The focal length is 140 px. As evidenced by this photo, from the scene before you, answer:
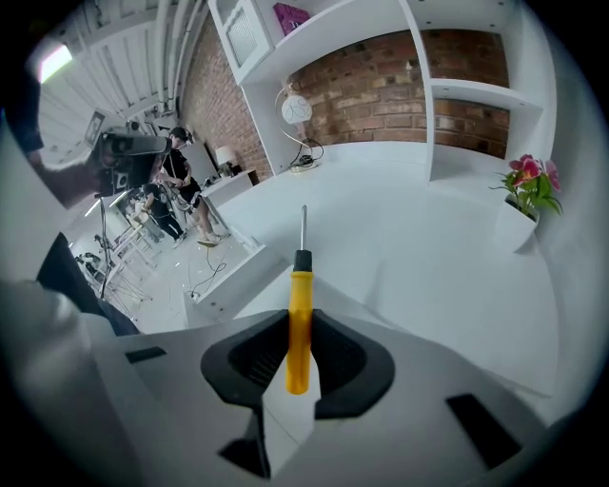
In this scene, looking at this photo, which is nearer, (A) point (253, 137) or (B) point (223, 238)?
(A) point (253, 137)

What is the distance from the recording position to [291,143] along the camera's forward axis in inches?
29.08

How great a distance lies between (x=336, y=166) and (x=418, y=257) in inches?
22.01

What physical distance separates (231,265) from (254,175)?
1101 mm

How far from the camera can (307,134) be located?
78.5cm

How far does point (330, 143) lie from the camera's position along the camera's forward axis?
28.65 inches

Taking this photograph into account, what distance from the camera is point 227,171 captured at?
1.649 m

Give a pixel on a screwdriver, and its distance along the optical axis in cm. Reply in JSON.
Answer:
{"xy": [299, 321], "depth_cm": 10.3}

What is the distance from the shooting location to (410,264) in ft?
0.553

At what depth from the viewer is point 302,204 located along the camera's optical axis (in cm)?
38.6

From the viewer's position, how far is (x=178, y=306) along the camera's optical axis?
1234 mm

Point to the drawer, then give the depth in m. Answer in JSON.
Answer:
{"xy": [223, 283], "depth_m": 0.317}

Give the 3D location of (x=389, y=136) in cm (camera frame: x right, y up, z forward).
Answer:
(38.5, 47.0, 50.2)

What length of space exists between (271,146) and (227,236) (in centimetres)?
180.3

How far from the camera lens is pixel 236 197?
656 mm

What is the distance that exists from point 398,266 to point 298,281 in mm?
146

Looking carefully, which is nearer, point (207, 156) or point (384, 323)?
point (384, 323)

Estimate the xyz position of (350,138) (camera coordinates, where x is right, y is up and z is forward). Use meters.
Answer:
(0.244, 0.536, 0.634)

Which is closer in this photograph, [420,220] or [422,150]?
[420,220]
